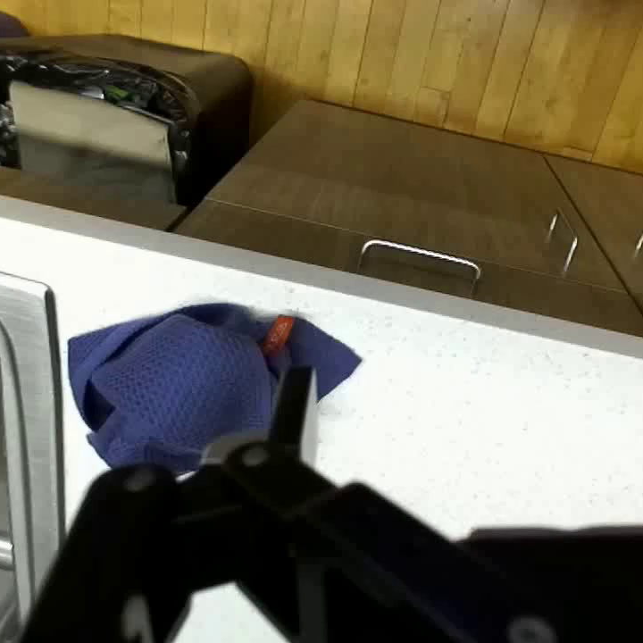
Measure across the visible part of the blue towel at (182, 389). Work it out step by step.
True size ≈ 18.6 cm
Edge pixels: (81, 417), (346, 345)
Apparent size = √((346 − 81)² + (417 − 345)²) = 275 px
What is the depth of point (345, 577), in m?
0.089
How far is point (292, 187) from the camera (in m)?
0.687
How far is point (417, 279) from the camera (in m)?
0.553
